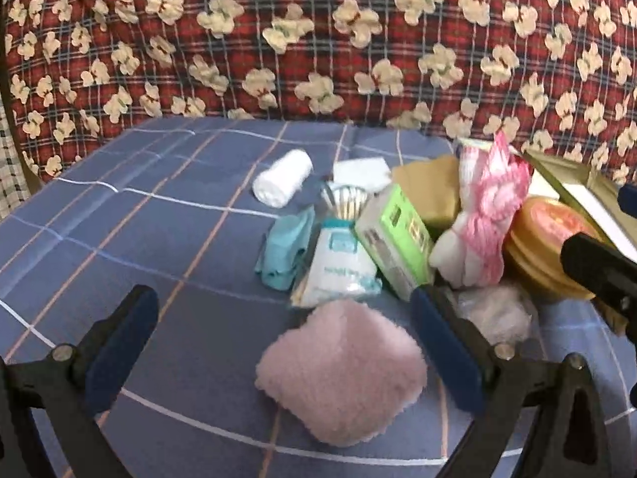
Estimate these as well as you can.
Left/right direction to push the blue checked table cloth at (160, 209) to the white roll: right.
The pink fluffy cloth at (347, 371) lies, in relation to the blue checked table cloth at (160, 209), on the right side of it in the image.
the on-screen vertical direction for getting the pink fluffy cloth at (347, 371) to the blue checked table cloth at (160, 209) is up
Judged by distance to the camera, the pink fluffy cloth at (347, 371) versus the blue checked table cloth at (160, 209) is closer.
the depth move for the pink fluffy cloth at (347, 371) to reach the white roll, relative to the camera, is farther
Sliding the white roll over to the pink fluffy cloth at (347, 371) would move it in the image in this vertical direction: down.
